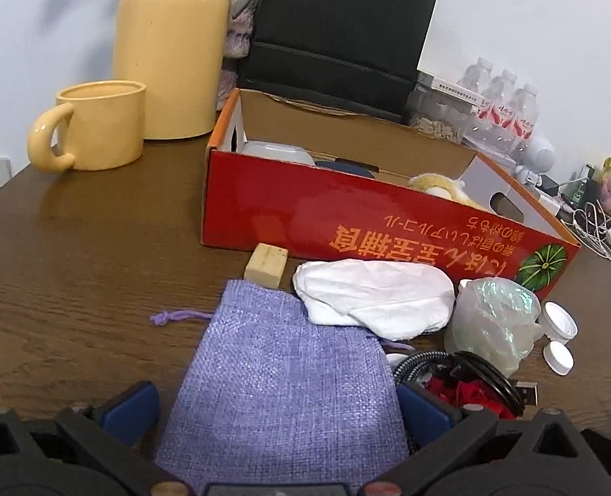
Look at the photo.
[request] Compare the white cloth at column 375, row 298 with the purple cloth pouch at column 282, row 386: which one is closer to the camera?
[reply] The purple cloth pouch
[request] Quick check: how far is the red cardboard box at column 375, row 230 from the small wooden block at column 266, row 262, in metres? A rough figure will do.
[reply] 0.08 meters
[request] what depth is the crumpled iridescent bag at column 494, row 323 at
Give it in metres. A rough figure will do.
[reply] 0.18 meters
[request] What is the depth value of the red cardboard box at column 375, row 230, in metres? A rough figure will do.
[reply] 0.25 meters
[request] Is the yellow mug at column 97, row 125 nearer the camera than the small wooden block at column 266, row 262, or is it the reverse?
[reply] The small wooden block
